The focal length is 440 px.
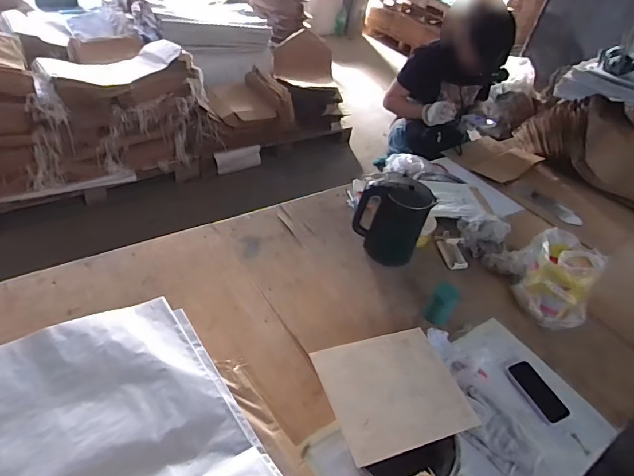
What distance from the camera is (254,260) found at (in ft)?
3.948

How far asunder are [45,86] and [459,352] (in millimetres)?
2041

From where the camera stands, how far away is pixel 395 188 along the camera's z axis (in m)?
1.201

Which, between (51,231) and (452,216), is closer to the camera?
(452,216)

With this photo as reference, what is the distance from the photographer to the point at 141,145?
232.5cm

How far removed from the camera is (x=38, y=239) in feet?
7.237

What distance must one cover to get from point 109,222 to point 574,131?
241.4 centimetres

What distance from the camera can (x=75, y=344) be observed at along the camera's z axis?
83.6cm

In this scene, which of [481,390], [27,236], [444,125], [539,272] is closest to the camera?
[481,390]

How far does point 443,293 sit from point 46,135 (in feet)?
6.202

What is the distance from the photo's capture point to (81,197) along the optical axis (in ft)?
7.434

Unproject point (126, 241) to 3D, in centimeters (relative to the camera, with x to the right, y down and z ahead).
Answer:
(-108.6, 2.1, 251.0)

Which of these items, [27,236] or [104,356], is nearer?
[104,356]

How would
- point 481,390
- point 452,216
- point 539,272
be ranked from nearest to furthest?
point 481,390 → point 539,272 → point 452,216

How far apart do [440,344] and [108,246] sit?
2035mm

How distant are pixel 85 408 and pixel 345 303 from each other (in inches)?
24.38

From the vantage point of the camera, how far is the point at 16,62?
217.5 centimetres

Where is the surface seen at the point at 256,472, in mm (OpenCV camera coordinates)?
(-100, 387, 726)

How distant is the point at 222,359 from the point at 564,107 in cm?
184.7

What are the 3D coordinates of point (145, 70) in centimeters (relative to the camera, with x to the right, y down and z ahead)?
(-86.4, -84.1, 221.1)

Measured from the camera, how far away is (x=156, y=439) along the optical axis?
76.0 cm

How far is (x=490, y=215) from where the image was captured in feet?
4.679

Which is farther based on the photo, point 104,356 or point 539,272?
point 539,272
